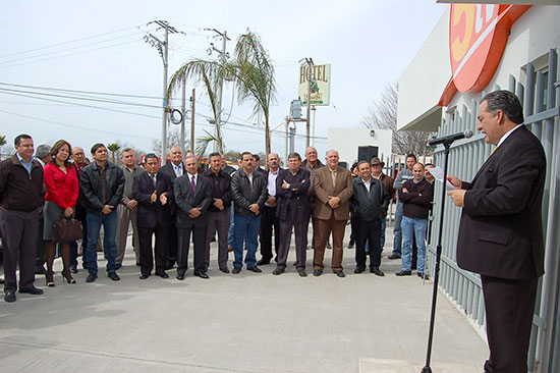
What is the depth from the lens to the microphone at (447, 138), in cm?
330.9
